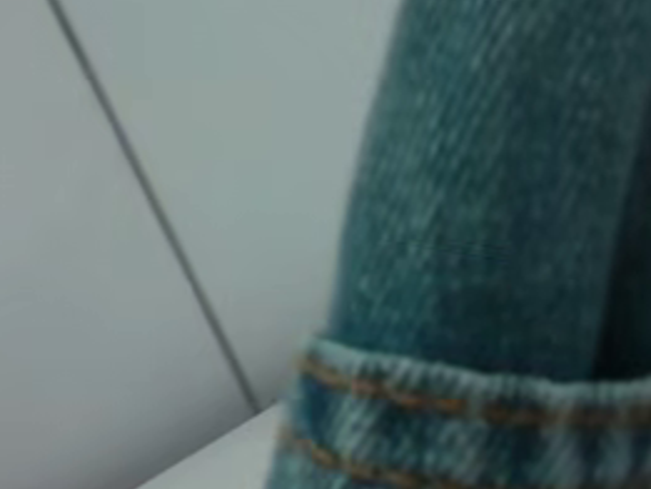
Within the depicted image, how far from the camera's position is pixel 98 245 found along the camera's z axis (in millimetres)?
663

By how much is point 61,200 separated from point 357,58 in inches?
6.03

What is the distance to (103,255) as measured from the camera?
665 mm

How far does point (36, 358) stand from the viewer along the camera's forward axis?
66.2 centimetres

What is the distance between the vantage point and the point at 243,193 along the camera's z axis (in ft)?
2.255

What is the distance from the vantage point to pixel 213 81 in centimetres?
66.9

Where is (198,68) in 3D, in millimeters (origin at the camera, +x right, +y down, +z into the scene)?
(-56, -78, 666)

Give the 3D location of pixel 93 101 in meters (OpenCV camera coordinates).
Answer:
(-0.101, -0.062, 0.649)

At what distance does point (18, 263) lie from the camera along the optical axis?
64.9 cm

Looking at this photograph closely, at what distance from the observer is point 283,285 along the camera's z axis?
705 mm

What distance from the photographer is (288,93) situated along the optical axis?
2.249ft

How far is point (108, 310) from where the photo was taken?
671 millimetres

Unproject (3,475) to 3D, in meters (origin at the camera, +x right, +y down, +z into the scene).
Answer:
(-0.143, 0.103, 0.667)
